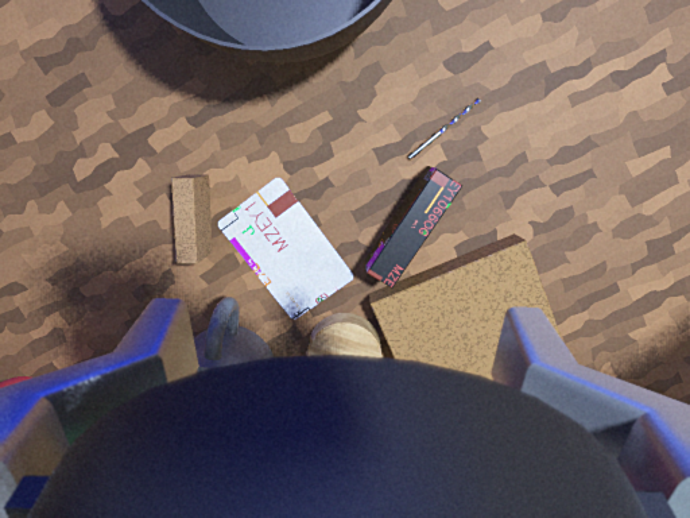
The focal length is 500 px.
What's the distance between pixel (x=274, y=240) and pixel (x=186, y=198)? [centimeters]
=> 7
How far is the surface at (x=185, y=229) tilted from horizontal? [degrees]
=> 0
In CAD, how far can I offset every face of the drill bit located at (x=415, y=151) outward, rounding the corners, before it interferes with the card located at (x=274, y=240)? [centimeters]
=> 8
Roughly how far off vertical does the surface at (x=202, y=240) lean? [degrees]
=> 0
